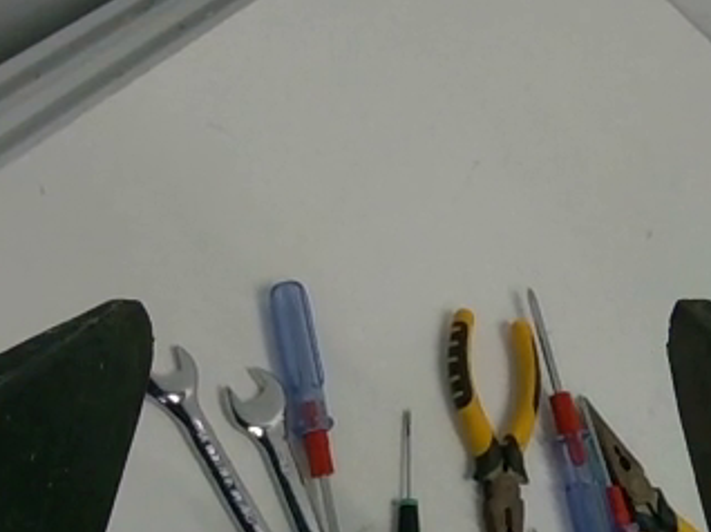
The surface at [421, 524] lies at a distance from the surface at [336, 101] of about 26.2 cm.
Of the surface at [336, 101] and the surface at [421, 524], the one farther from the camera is the surface at [336, 101].
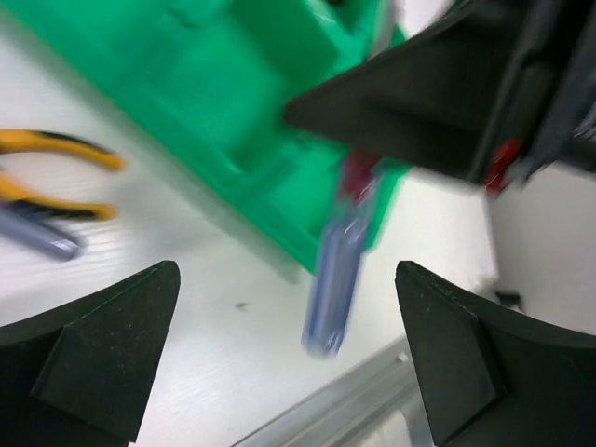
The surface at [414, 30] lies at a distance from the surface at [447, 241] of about 34.3 cm.
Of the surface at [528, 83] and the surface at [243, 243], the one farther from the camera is the surface at [243, 243].
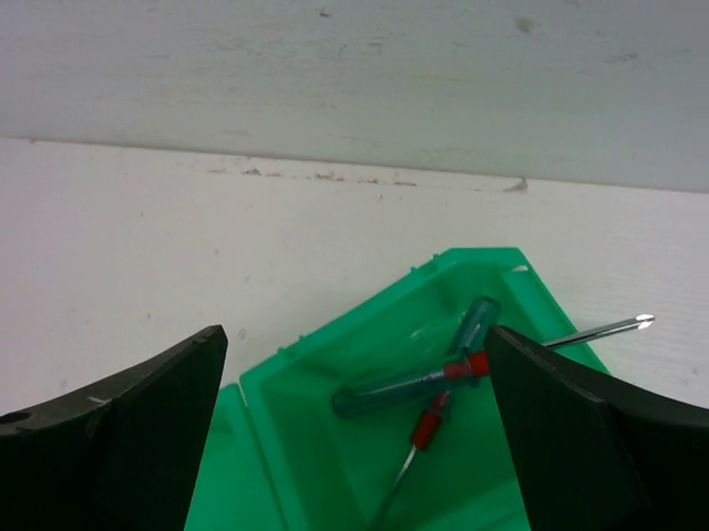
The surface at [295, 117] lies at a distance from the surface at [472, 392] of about 23.2 cm.
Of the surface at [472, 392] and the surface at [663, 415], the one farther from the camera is the surface at [472, 392].
